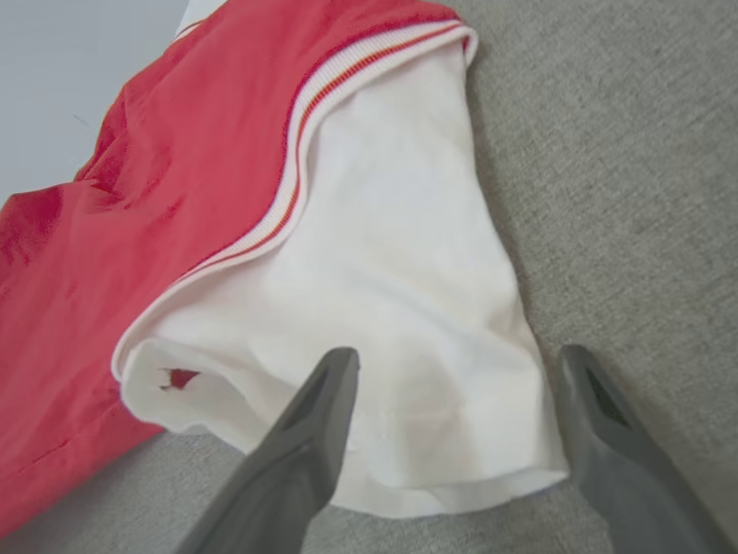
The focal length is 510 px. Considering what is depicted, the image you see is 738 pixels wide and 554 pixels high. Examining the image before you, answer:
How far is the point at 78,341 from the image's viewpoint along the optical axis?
236 mm

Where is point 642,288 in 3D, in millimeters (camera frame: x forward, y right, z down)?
(92, 53, 1)

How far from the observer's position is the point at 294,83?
0.175 metres

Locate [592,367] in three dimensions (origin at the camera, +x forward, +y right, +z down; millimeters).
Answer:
(88, 41, 16)

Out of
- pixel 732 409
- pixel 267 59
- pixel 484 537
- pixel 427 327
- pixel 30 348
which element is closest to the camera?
pixel 732 409

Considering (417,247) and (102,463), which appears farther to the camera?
(102,463)

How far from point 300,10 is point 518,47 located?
3.39 inches

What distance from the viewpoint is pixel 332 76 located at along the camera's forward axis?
0.156 m

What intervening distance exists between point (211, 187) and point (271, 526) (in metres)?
0.161

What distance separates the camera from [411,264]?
13.1 cm

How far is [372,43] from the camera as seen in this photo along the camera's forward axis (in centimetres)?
15.1

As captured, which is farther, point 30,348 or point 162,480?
point 30,348

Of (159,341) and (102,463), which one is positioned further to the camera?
(102,463)

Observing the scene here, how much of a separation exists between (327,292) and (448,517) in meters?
0.070

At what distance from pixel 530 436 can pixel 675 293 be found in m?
0.040

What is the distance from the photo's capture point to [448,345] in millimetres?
115

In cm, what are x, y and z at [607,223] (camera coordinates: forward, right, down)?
(10.2, 5.0, -1.2)

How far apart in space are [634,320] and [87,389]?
208 mm

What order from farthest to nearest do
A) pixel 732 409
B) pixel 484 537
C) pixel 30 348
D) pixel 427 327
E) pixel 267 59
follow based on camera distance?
pixel 30 348, pixel 267 59, pixel 427 327, pixel 484 537, pixel 732 409

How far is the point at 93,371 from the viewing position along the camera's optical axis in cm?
22.0

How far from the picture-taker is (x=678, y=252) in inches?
3.52

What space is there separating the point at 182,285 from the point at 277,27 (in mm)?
98

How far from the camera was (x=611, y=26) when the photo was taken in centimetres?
11.7
